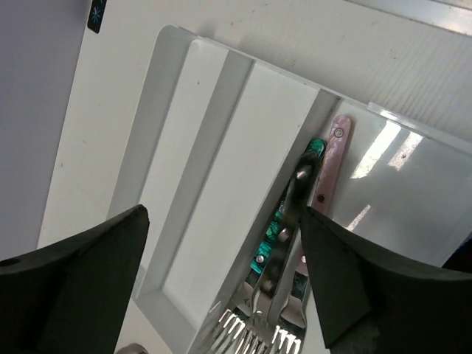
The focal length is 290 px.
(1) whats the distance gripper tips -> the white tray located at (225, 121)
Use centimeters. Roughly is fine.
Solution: The separation between the fingertips and the white tray located at (225, 121) measures 13 centimeters.
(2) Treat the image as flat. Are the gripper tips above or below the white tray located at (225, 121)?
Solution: In the image, the gripper tips are below the white tray located at (225, 121).
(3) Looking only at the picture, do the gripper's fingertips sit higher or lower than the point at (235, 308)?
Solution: In the picture, the gripper's fingertips appear higher than the point at (235, 308).
